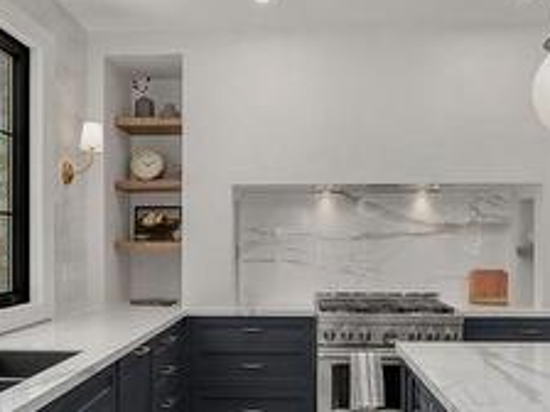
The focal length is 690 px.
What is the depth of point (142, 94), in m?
4.82
